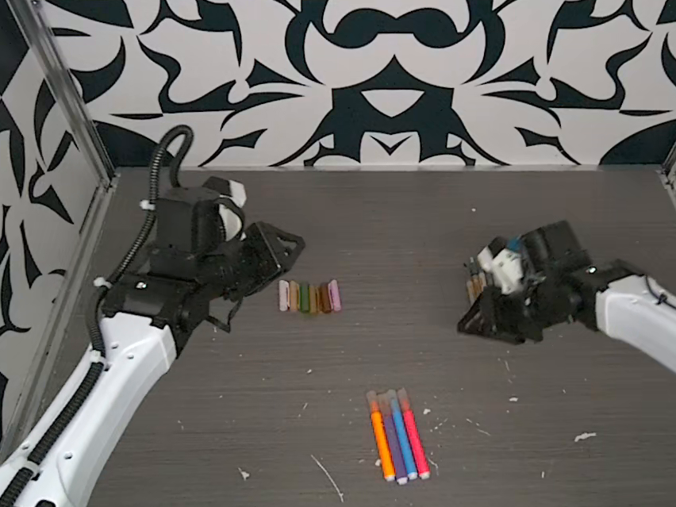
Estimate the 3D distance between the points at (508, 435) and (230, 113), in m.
0.77
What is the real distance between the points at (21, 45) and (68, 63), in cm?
8.7
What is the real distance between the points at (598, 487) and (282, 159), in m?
0.83
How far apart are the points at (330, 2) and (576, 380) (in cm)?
72.9
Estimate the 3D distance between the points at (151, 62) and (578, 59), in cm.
77.4
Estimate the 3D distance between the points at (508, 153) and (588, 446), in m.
0.60
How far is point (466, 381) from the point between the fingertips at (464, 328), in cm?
10.6
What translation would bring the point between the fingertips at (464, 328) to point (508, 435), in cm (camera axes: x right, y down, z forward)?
6.6, 15.8, 0.2
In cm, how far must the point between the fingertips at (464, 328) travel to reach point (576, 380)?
21.0
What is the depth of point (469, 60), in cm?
108.5
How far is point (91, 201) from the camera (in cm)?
124.8
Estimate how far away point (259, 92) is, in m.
1.14
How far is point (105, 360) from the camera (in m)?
0.50
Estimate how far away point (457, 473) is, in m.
0.85
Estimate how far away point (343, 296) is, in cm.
103.7
